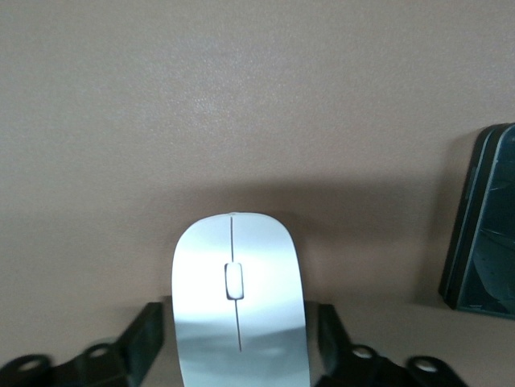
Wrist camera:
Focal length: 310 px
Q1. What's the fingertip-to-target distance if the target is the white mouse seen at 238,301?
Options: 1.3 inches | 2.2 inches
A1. 1.3 inches

